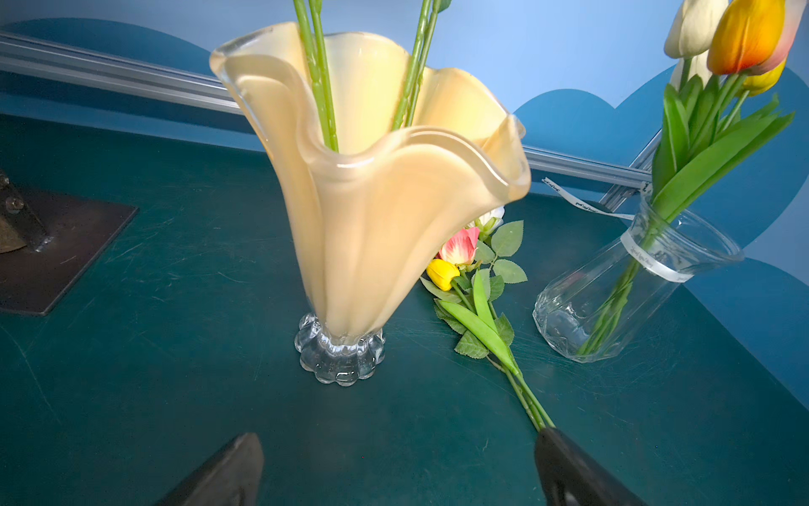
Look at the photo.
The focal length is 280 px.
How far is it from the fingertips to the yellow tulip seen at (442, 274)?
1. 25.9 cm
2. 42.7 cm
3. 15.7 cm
1

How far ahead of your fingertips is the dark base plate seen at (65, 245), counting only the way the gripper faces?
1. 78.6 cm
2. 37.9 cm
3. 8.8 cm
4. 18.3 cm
4

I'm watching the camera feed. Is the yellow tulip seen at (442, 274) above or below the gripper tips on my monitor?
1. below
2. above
2

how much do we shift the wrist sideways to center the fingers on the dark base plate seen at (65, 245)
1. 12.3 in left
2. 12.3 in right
1

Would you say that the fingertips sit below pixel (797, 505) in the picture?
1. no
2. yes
1

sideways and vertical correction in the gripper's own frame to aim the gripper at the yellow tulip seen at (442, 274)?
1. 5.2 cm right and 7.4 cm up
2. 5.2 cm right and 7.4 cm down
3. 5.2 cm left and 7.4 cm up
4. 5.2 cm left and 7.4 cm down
2

